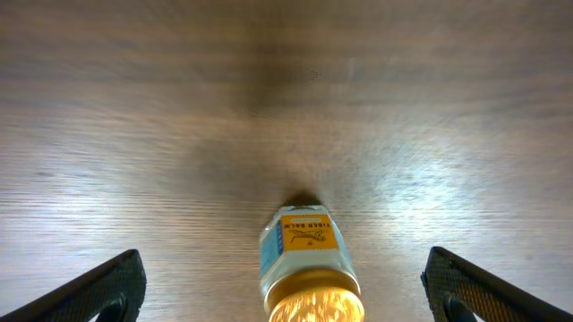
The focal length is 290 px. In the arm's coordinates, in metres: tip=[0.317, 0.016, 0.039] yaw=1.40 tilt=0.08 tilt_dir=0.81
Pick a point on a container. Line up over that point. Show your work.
Container: pixel (309, 282)
Spot straight below the gripper: (278, 182)
Offset right in the image ~ 0.010 m
Offset up in the image ~ -0.016 m
Image right, in the arm's axes = (cos(yaw), sin(yaw)) = (cos(1.40), sin(1.40)) = (0.170, 0.985)
Image up, in the arm's axes = (-sin(yaw), cos(yaw)) = (-0.985, 0.170)
Move = offset right * image right + offset up * image up = 0.010 * (0.170, 0.985) + (-0.016) * (-0.985, 0.170) = (0.017, 0.007) m
New position = tip + move = (0.317, 0.016) + (0.017, 0.007) = (0.334, 0.023) m
Length of the move = sqrt(0.017**2 + 0.007**2) = 0.018 m
Lined up before the move (within 0.02 m)? 0.018 < 0.02, so yes
